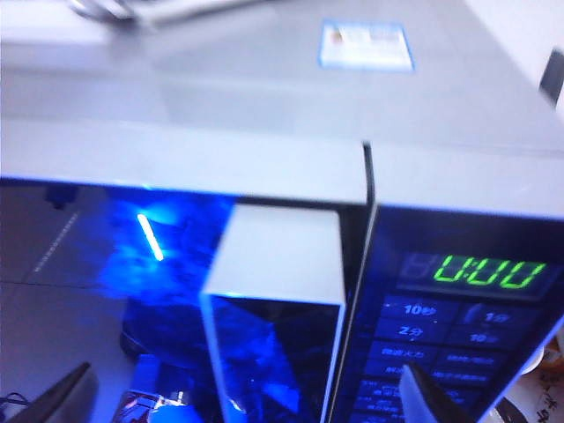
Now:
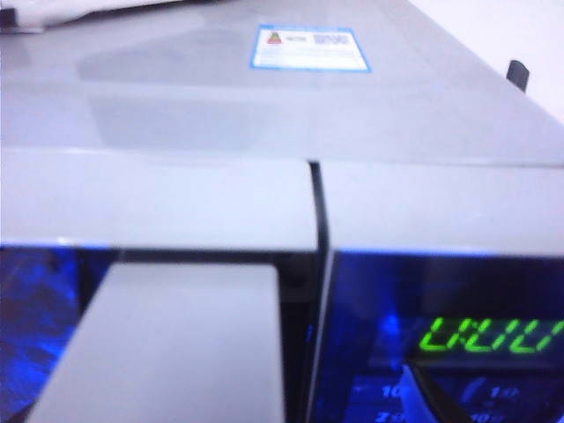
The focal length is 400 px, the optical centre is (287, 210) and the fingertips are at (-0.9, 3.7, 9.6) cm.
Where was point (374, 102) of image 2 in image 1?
[414, 96]
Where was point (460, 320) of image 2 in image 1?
[464, 259]
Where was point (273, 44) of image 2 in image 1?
[336, 41]
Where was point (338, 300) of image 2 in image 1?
[378, 239]
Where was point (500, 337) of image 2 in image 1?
[493, 274]
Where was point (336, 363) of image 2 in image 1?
[373, 285]
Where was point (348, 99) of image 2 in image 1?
[393, 93]
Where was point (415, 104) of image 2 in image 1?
[447, 98]
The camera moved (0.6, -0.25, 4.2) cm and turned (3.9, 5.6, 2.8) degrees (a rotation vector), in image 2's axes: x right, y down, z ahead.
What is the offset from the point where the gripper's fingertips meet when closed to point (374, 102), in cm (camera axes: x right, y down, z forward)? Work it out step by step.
Same point in image 1: (414, 96)
Lens distortion: small
Corrected for the turn = (414, 96) rotated by (-3.9, -5.6, -2.8) degrees = (366, 123)
Disparity in y = 123 - 102 = 21 px
Pixels from centre = 123 - 210 = -87 px
Depth = (focal length * move down - pixels from centre * move ahead) / disparity = (400 * (-0.25) - (-87) * 4.2) / 21 = (-100 - (-365.4)) / 21 = 265.4 / 21 = 12.6 cm
Right of the camera = (x - centre x) * depth / focal length = (374 - 287) * 12.6 / 400 = 2.7 cm
Down from the camera = (y - centre y) * depth / focal length = (102 - 210) * 12.6 / 400 = -3.4 cm
From the fingertips = (right, down, depth) - fingertips = (2.7, -3.4, 12.6) - (-0.9, 3.7, 9.6) = (3.6, -7.1, 3.0) cm
Between the fingers? no
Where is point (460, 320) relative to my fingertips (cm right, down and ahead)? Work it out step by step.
Same point in image 1: (464, 259)
Lens distortion: small
Corrected for the turn = (464, 259) rotated by (-3.9, -5.6, -2.8) degrees = (423, 277)
Disparity in y = 277 - 320 = -43 px
Pixels from centre = 277 - 210 = 67 px
Depth = (focal length * move down - pixels from centre * move ahead) / disparity = (400 * (-0.25) - 67 * 4.2) / (-43) = (-100 - 281.4) / (-43) = -381.4 / (-43) = 8.9 cm
Right of the camera = (x - centre x) * depth / focal length = (460 - 287) * 8.9 / 400 = 3.8 cm
Down from the camera = (y - centre y) * depth / focal length = (320 - 210) * 8.9 / 400 = 2.4 cm
From the fingertips = (right, down, depth) - fingertips = (3.8, 2.4, 8.9) - (-0.9, 3.7, 9.6) = (4.7, -1.3, -0.7) cm
Between the fingers? maybe
